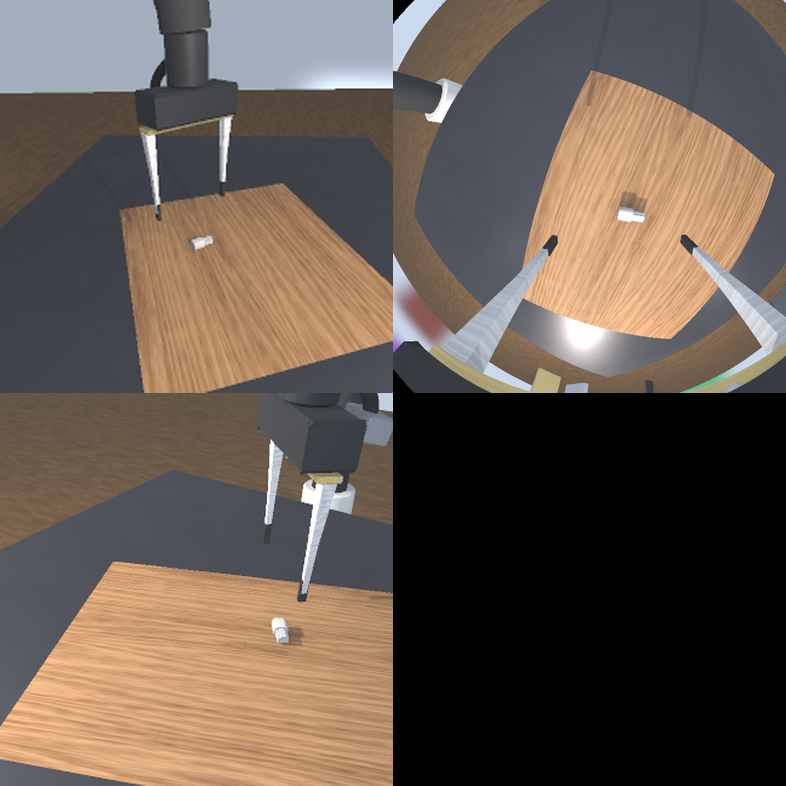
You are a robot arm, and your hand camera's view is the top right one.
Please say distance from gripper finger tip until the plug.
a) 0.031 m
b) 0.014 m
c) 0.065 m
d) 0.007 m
c

